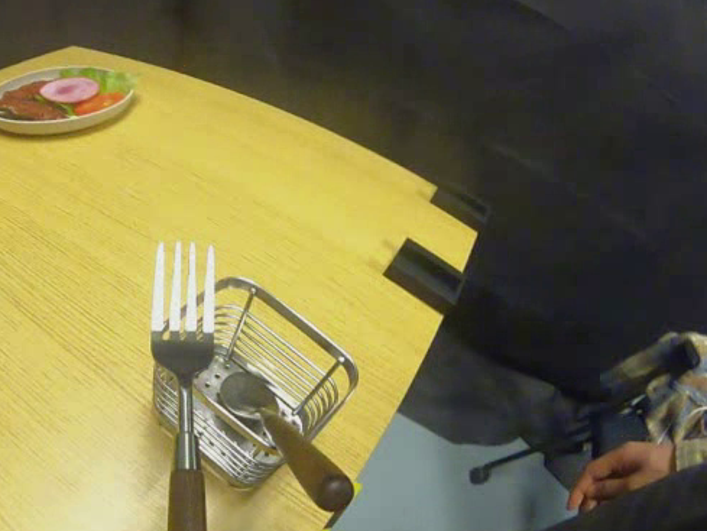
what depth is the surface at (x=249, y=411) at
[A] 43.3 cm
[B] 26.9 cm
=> B
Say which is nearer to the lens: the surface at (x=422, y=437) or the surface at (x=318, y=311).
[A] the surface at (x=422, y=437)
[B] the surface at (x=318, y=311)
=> B
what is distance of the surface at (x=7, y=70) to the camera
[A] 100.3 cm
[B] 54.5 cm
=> B
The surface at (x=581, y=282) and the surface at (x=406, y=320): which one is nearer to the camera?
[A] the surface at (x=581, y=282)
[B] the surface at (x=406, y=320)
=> B
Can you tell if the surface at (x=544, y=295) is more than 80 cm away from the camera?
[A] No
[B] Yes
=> B
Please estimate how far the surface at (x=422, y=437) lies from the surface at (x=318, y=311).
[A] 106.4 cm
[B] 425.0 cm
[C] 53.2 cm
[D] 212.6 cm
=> A
